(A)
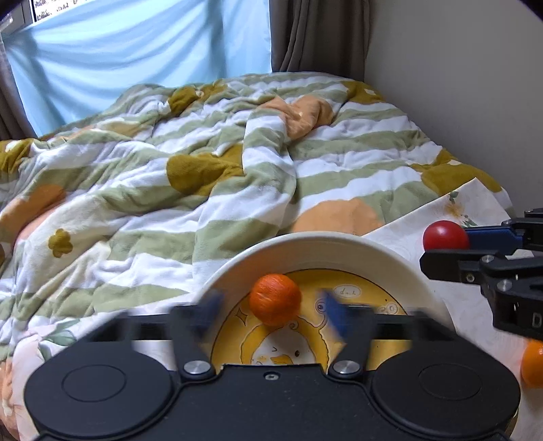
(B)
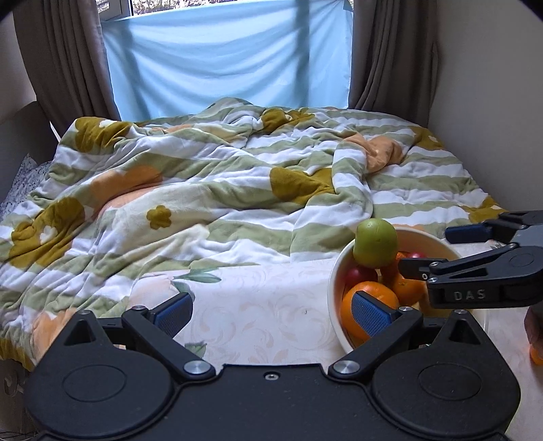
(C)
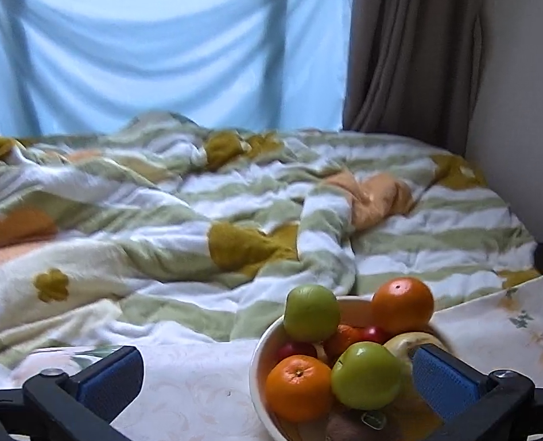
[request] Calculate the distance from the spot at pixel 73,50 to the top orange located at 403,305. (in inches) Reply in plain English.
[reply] Approximately 54.7 inches.
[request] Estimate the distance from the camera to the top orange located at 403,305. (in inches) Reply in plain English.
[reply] It's 14.2 inches away.
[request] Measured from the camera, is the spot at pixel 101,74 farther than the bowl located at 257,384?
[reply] Yep
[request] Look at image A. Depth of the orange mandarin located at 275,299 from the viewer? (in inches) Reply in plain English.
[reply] The orange mandarin located at 275,299 sits about 6.4 inches away.
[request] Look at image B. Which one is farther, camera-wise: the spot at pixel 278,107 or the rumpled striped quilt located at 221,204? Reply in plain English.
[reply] The spot at pixel 278,107 is the farther one.
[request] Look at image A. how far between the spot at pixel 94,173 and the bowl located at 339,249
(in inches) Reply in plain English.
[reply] About 25.6 inches, straight-line.
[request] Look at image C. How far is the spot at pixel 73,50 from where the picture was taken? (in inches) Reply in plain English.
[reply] That's 50.5 inches.
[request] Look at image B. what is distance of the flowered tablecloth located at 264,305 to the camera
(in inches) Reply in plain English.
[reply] 10.4 inches.
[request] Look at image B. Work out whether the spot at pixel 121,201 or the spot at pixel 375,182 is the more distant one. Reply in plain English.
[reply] I'd go with the spot at pixel 375,182.
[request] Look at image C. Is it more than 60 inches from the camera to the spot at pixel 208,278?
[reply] Nope
